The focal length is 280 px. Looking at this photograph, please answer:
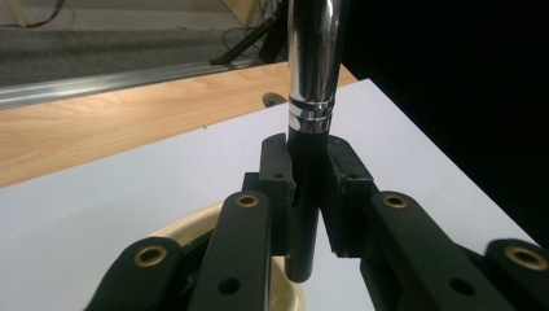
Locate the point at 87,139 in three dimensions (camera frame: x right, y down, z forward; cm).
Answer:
(-20.3, -1.8, 30.3)

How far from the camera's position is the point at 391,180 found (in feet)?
1.415

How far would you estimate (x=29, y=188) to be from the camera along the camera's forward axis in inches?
9.30

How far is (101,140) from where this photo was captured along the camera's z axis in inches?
12.16

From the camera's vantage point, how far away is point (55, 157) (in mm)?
279

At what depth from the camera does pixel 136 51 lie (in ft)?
4.838

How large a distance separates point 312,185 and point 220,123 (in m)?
0.285

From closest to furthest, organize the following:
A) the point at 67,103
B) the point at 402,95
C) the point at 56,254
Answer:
1. the point at 56,254
2. the point at 67,103
3. the point at 402,95

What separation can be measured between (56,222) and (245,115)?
9.41 inches

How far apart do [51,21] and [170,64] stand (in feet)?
1.876

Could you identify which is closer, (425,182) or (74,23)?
(425,182)

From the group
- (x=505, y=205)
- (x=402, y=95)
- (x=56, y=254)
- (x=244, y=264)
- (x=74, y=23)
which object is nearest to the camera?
(x=244, y=264)

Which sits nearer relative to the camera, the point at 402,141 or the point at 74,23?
the point at 402,141

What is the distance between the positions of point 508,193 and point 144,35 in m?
1.739

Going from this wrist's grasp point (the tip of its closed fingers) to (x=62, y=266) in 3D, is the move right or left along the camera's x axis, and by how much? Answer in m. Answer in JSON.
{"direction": "left", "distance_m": 0.173}

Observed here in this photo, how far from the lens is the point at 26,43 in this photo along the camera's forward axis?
1.236 metres

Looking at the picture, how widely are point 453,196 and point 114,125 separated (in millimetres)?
519

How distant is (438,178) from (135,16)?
180.8cm

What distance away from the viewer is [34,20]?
1.323 m

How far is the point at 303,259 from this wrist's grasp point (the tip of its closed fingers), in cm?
4.0

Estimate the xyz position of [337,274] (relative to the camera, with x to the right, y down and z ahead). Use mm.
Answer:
(67, 127, 300)

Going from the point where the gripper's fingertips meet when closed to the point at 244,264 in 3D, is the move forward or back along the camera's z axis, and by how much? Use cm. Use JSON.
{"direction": "back", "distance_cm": 5.8}

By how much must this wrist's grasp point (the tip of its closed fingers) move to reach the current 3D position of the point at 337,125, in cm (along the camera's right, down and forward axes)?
(9.3, -5.2, 35.1)

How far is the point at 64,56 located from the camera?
4.189ft

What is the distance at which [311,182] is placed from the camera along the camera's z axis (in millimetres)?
94

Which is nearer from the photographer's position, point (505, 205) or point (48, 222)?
point (48, 222)

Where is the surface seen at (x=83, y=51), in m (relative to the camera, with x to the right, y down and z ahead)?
(-0.919, -0.503, 1.340)
